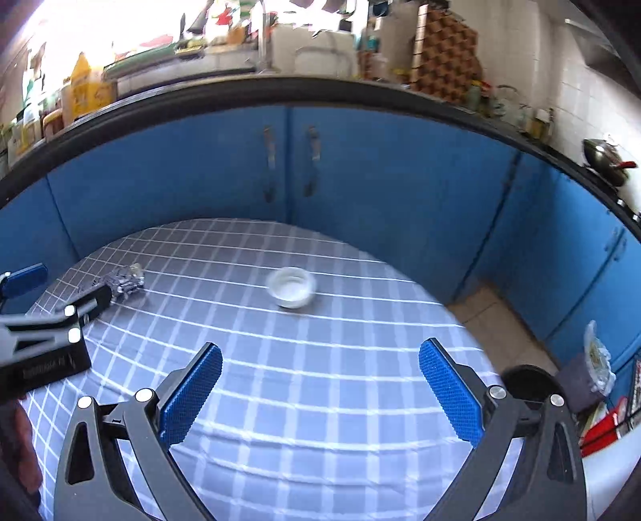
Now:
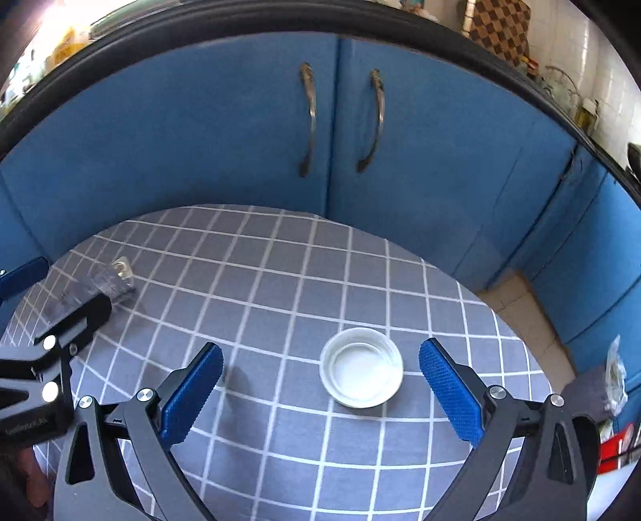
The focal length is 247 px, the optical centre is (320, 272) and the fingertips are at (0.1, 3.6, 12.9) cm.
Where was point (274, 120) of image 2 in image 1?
[244, 164]
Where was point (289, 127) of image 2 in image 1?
[255, 168]
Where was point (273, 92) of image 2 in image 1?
[242, 145]
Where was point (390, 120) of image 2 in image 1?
[328, 157]
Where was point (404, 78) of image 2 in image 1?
[339, 127]
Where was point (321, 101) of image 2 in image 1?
[278, 149]
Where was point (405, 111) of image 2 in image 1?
[337, 150]
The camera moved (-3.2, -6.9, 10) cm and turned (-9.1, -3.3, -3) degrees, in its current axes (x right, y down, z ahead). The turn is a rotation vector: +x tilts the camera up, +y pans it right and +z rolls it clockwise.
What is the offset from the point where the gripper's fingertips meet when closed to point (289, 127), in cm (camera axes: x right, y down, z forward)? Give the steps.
Same point in image 1: (255, 168)
Lens distortion: too large to triangulate
Estimated depth ≈ 18.9 cm
Right of the camera ≈ -2.7 cm
Down from the camera ≈ -12.8 cm
From the fingertips = (right, down, depth) − fingertips = (-2.7, -12.8, 18.9) − (0.1, 3.6, 12.9) = (-2.8, -16.4, 6.0) cm
Between the fingers? no
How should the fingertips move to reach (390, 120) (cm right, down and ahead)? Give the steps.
Same point in image 1: (328, 157)
Lens distortion: too large to triangulate
Estimated depth ≈ 20.8 cm
Right of the camera ≈ 7.1 cm
Down from the camera ≈ -15.5 cm
From the fingertips = (right, down, depth) − fingertips = (7.1, -15.5, 20.8) − (0.1, 3.6, 12.9) = (7.0, -19.1, 7.9) cm
Between the fingers? no
